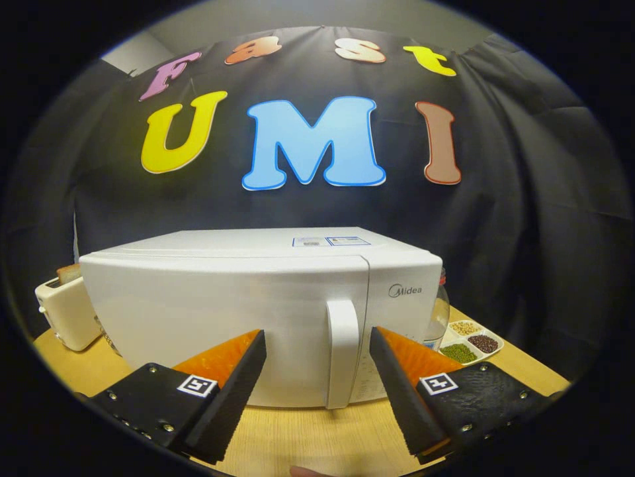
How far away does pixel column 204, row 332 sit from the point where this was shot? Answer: ~0.146 m
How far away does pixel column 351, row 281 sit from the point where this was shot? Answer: ~0.151 m
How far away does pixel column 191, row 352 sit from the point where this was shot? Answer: ~0.148 m
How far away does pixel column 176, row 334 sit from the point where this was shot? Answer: ~0.145 m
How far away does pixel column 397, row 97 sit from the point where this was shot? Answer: ~0.468 m
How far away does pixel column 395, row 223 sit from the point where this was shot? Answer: ~0.506 m
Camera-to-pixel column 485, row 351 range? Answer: ~0.242 m
